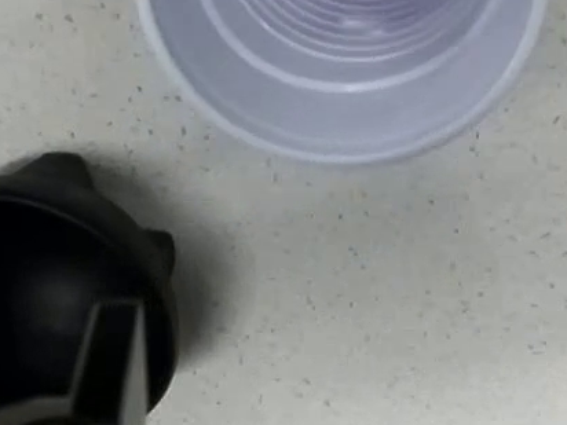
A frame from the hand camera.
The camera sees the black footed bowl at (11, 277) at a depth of 44 centimetres.
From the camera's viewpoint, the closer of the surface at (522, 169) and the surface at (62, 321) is the surface at (522, 169).
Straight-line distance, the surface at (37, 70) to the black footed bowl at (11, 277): 10 centimetres.
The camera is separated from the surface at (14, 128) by 42 centimetres.
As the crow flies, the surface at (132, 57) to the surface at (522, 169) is 16 centimetres.
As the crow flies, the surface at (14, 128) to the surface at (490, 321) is 22 centimetres.
